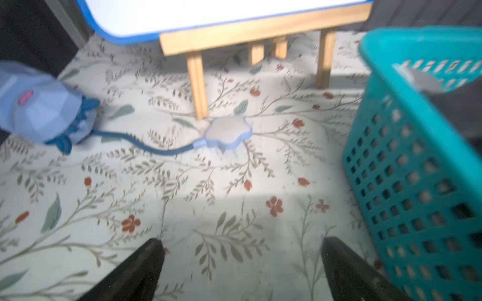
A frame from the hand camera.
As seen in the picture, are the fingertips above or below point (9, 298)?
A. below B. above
B

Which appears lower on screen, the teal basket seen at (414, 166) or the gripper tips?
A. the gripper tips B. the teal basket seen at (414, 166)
A

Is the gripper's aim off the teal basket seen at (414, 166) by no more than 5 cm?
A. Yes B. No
B

